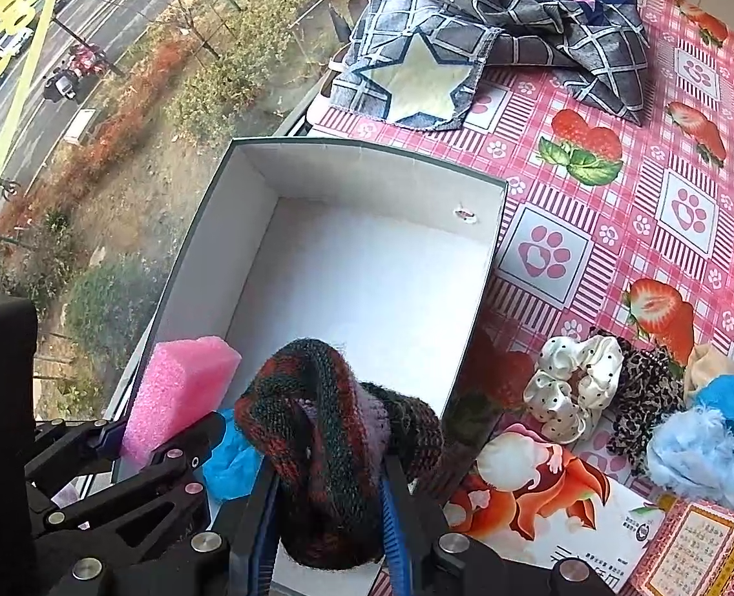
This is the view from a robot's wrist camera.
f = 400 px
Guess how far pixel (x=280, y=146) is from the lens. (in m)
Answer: About 0.282 meters
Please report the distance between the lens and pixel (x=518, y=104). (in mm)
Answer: About 352 millimeters
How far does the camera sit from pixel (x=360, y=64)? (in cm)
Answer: About 36.2 centimeters
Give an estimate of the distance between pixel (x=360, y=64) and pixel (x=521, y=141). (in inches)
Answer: About 6.9 inches
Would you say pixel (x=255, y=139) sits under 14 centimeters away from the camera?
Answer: No
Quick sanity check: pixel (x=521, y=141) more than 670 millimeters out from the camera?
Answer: No
